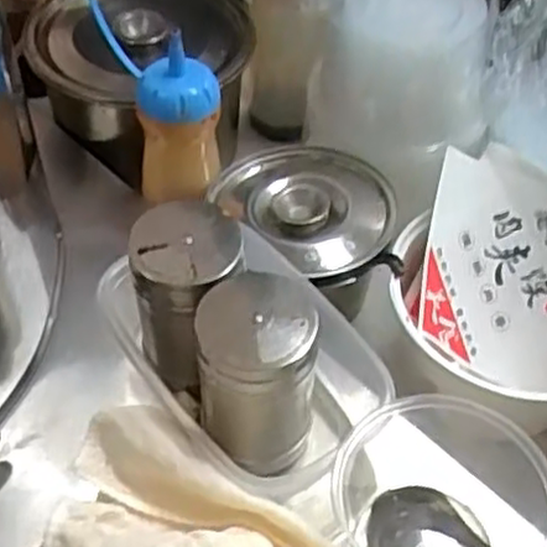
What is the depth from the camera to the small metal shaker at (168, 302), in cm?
50.0
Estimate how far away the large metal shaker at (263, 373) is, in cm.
46.3
